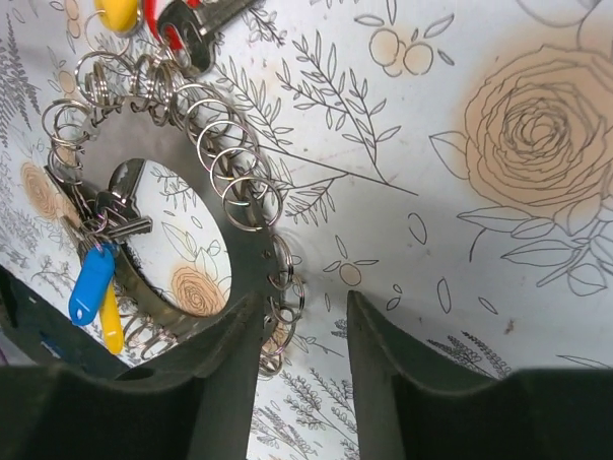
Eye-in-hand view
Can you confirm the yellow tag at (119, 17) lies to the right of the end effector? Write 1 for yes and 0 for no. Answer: 0
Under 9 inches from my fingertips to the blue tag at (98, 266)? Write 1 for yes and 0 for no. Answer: 1
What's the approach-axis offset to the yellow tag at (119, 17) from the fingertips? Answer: 3.3 inches
